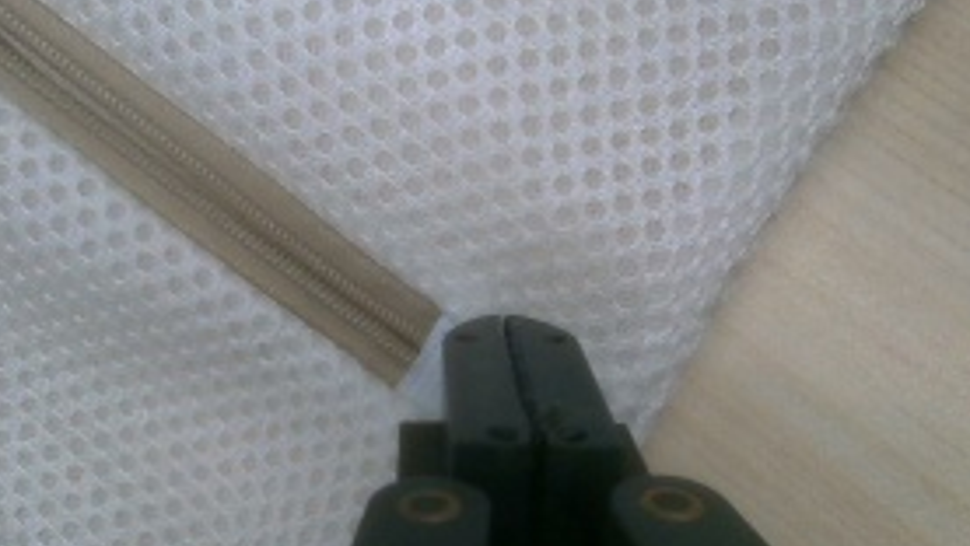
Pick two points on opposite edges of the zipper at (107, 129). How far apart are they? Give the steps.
Actual size ≈ 1.4 cm
Edges: (88, 155), (142, 85)
Size in the image = sqrt((142 - 88)^2 + (155 - 85)^2) = 88 px
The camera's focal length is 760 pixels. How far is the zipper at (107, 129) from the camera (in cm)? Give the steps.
Depth = focal length * actual size / size in the image = 760 * 1.4 / 88 = 12.1 cm
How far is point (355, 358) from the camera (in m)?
0.11
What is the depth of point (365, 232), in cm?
11.0
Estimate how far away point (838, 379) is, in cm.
10.4
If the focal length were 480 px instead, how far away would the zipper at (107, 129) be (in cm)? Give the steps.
Depth = focal length * actual size / size in the image = 480 * 1.4 / 88 = 7.6 cm
